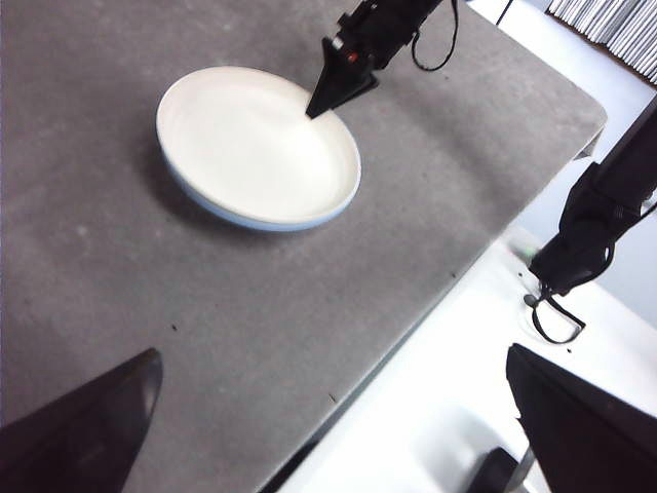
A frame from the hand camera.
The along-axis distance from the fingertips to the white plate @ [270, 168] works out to 17.0 inches.
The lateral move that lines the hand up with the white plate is 3.0 inches to the left.
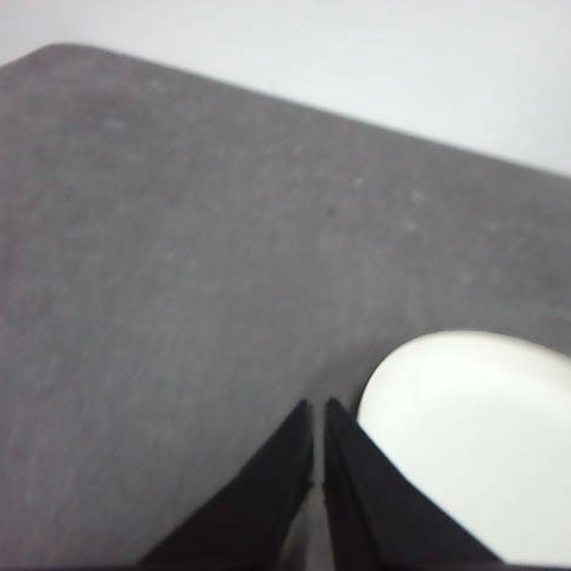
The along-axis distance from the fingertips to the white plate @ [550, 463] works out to 5.7 inches.
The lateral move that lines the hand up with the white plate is 5.0 inches to the right.
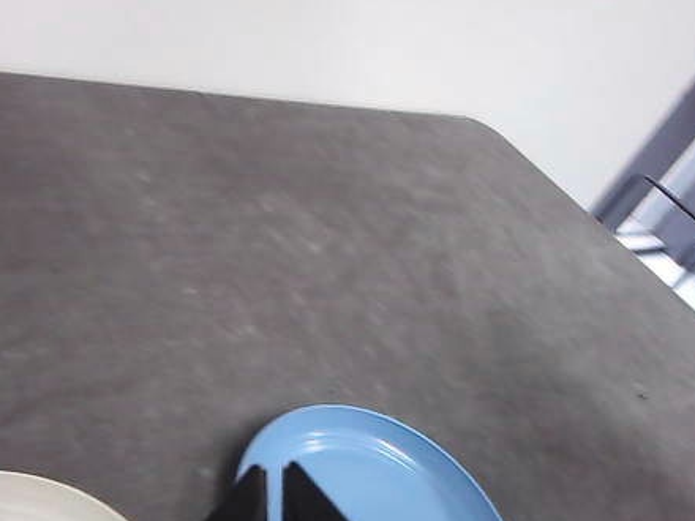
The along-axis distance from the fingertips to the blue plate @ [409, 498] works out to 13.0 inches.
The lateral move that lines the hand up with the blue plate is 3.7 inches to the right.
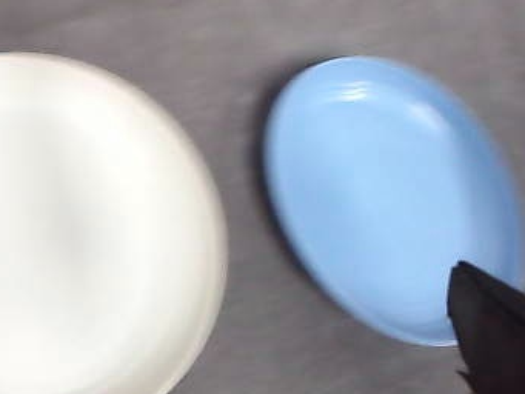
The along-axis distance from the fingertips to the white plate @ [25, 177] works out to 9.9 inches.
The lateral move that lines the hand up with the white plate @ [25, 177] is 3.8 inches to the left.
